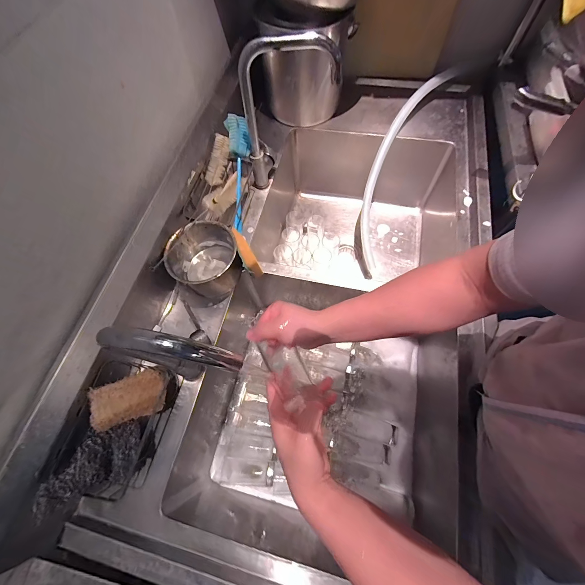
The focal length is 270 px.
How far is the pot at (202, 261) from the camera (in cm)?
62.7
